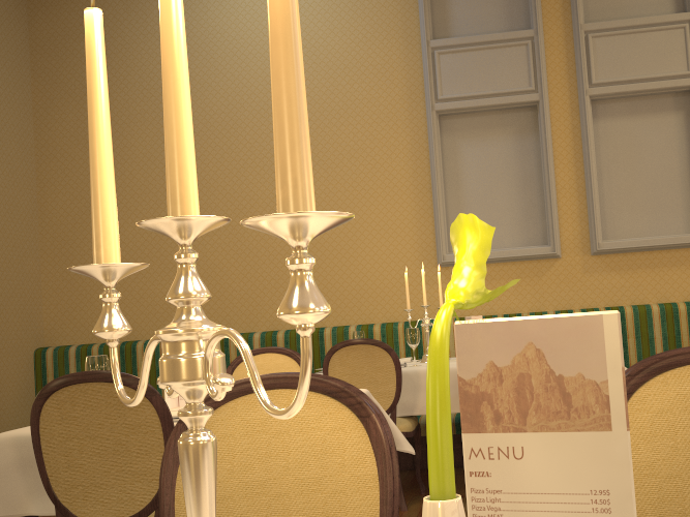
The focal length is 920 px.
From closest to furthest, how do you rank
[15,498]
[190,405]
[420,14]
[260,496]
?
[190,405] → [260,496] → [15,498] → [420,14]

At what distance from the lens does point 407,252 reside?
7198 mm

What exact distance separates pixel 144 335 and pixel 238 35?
2.56 m

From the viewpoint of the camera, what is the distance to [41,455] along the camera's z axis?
109 inches

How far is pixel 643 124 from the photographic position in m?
6.98

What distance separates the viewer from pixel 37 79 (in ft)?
25.8

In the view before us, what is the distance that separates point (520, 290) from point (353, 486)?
5580mm

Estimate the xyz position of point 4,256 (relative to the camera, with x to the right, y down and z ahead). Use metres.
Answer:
(-2.62, -0.01, 7.25)

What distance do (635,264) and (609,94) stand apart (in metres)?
1.31

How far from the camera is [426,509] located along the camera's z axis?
75 cm

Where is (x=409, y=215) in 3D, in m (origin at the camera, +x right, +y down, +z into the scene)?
(0.51, -0.34, 7.21)

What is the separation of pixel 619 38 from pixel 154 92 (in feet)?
12.3

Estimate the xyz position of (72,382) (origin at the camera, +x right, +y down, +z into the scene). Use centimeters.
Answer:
(-78, 36, 268)

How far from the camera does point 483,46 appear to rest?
280 inches

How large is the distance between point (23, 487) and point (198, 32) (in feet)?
17.3

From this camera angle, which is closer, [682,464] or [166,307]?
[682,464]

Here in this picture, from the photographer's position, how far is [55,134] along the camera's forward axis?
7.81 m

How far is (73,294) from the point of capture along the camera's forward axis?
770 cm

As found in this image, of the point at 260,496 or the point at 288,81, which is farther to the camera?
the point at 260,496

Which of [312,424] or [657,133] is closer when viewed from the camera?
[312,424]

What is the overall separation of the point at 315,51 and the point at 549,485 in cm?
708

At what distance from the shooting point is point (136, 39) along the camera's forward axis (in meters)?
7.73

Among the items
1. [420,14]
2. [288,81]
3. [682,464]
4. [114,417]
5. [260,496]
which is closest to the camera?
[288,81]
